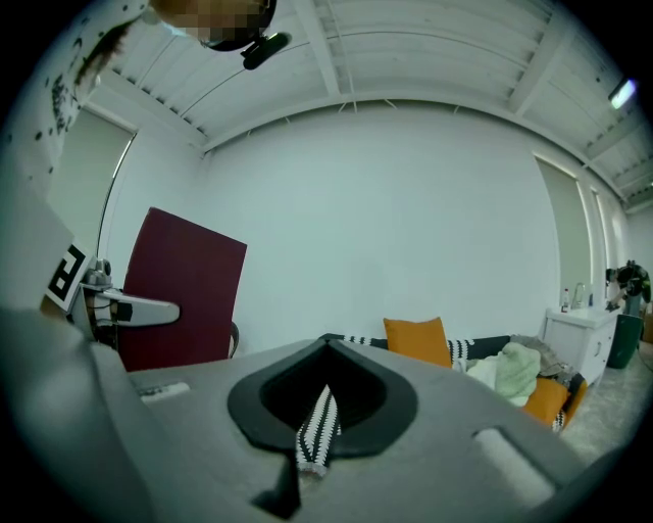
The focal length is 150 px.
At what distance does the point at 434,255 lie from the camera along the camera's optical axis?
874mm

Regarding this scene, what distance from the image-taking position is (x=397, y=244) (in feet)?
3.089

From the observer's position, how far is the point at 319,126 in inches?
46.25

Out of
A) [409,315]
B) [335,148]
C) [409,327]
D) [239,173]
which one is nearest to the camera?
[409,327]

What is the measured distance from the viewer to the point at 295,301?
1.084 m

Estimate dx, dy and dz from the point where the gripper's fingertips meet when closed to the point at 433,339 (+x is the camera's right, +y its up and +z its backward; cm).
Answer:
(57.8, -36.6, -58.9)

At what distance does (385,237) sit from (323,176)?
0.670 meters

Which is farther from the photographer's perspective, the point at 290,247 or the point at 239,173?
the point at 239,173

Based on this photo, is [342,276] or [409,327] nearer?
[409,327]

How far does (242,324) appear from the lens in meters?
1.196

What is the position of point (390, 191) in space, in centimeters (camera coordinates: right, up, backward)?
(43.2, 49.7, -97.9)

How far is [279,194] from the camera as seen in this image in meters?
1.200

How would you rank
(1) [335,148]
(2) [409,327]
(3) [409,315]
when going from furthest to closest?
1. (1) [335,148]
2. (3) [409,315]
3. (2) [409,327]

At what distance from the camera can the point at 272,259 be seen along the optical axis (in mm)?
1159

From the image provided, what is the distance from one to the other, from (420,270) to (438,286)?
0.156m

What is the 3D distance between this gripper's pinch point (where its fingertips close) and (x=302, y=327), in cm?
104.9

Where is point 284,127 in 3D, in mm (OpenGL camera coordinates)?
(-464, 1426, -1281)

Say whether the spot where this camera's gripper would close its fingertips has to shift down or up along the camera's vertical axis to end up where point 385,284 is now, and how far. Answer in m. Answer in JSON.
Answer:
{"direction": "down", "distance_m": 0.084}

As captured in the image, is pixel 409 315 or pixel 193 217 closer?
pixel 409 315

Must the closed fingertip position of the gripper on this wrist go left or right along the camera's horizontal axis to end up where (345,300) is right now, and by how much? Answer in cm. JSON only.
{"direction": "right", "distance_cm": 11.9}

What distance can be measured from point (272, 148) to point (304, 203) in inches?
30.96

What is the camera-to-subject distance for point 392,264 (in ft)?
3.087

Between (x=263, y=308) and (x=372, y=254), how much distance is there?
0.920 m

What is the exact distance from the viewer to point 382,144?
101.7 cm

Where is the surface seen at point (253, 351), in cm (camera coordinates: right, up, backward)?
(-64.4, -76.8, -114.8)

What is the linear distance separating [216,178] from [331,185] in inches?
57.26

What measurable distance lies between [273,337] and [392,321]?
2.889 feet
